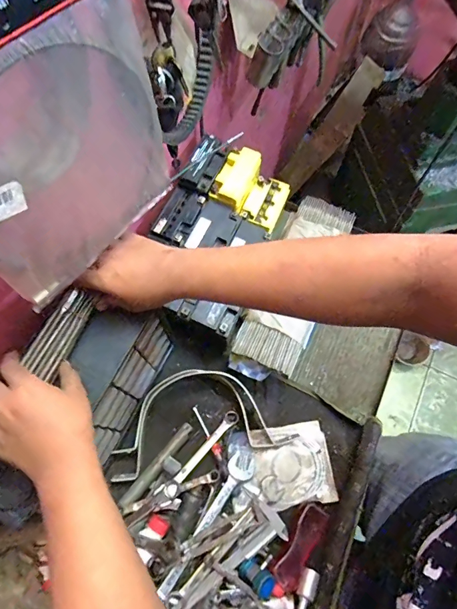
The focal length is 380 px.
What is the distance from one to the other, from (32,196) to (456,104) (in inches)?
41.96

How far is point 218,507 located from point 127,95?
0.559 m

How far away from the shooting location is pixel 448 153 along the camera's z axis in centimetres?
104.3

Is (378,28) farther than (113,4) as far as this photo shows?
Yes

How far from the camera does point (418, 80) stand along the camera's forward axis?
5.955 ft

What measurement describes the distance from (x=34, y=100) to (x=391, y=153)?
1070 mm

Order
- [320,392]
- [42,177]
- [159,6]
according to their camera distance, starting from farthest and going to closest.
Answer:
[320,392] > [159,6] > [42,177]

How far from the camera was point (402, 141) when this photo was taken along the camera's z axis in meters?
1.070

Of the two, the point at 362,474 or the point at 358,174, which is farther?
the point at 358,174

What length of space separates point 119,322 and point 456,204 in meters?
1.096

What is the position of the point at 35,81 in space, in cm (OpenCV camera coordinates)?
(-13.9, -16.1, 27.6)

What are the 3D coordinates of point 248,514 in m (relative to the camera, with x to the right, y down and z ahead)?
(0.031, 0.318, 0.578)

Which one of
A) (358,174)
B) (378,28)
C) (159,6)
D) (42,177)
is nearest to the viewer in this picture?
(42,177)

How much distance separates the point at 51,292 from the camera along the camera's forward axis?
0.395 m

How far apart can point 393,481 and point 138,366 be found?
1.384ft

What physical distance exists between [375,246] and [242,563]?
1.595 feet

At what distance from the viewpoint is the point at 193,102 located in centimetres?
51.7

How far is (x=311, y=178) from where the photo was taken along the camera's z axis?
1.519 meters

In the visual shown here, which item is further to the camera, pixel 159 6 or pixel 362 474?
pixel 362 474

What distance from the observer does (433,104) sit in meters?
1.015

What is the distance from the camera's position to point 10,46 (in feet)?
0.815

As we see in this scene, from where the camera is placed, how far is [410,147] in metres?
1.066

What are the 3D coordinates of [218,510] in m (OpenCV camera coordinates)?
(-0.015, 0.315, 0.582)
